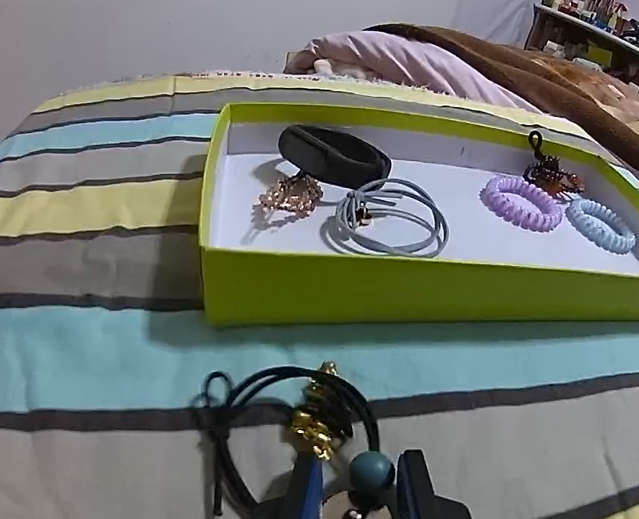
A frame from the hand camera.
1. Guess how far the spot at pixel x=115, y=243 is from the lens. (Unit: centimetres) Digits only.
19.1
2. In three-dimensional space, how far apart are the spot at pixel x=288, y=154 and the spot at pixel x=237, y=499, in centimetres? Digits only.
17.5
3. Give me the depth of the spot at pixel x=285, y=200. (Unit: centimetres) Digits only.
21.6
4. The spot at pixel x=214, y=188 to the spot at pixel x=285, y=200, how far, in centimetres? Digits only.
3.9
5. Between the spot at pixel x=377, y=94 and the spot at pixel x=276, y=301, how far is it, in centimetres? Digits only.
30.2
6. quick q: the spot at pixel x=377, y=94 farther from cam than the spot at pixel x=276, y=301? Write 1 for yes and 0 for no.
1
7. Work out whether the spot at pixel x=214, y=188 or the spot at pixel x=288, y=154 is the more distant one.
spot at pixel x=288, y=154
